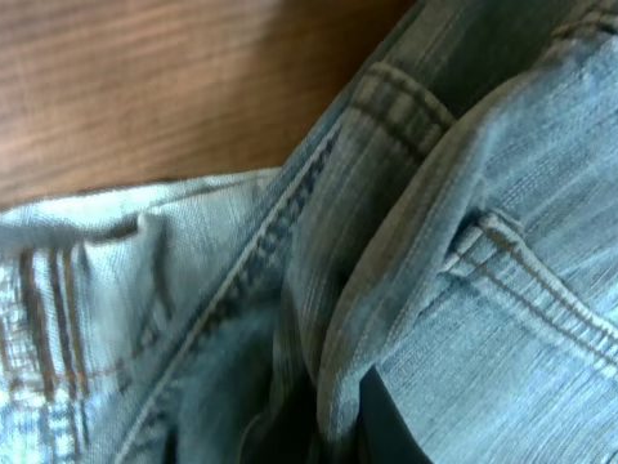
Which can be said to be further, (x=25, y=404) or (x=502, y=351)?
(x=502, y=351)

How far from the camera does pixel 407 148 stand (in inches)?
3.90

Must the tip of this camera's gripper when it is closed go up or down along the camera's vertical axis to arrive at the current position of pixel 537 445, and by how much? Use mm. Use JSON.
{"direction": "down", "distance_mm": 33}

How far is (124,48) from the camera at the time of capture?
78 mm

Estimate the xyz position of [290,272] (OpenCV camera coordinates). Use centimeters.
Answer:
(-0.4, 1.0, 9.9)

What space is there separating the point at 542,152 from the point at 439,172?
33 mm

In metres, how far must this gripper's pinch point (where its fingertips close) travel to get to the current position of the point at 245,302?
0.028

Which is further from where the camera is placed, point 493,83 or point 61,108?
point 493,83

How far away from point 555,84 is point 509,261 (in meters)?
0.047

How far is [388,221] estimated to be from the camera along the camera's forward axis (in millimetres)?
97

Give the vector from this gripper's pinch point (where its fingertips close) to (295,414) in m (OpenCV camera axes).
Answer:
(-0.009, -0.004, -0.027)

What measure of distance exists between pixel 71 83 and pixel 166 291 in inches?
1.79

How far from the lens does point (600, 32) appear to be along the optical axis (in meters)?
0.102

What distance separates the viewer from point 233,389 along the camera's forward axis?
10.5 centimetres

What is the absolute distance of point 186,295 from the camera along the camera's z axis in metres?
0.098

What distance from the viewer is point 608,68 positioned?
0.339 feet

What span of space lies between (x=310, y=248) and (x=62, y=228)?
2.00 inches

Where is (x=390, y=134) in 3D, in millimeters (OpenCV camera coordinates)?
(20, -23, 98)

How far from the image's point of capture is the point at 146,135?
8.5 centimetres

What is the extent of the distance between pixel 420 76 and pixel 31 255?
0.301 feet

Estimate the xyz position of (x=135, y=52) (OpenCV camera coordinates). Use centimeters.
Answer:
(-3.1, -3.3, 7.9)

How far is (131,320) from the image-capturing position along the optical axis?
9.5cm

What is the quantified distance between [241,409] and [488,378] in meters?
0.070

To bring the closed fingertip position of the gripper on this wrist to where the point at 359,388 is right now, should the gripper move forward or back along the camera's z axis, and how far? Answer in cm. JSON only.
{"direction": "back", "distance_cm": 1.9}
